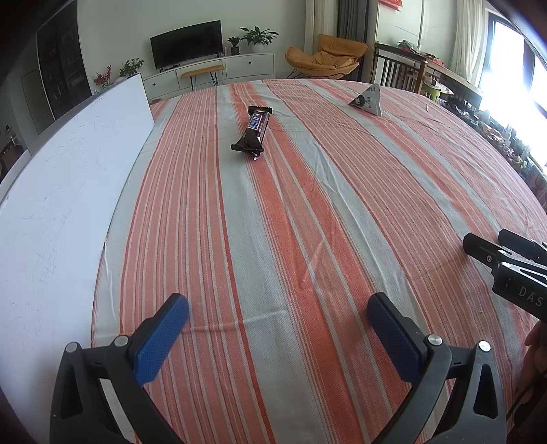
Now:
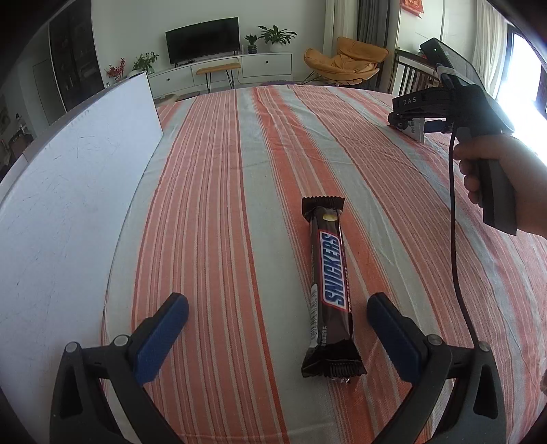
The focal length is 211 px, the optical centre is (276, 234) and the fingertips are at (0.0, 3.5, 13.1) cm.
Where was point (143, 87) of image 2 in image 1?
[137, 86]
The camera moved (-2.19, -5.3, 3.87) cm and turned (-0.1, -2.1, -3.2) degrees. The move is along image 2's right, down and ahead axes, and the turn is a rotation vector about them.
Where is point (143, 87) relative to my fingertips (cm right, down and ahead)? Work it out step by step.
Same point in image 1: (137, 86)
Lens distortion: too large to triangulate
Depth ≈ 16.3 cm
Right of the camera ≈ -15.5 cm
Down from the camera ≈ -17.2 cm
Offset = (right, down, depth) - fingertips = (-15.5, -17.2, 16.3) - (0.0, 3.5, 13.1) = (-15.5, -20.7, 3.2) cm
Between the fingers? no
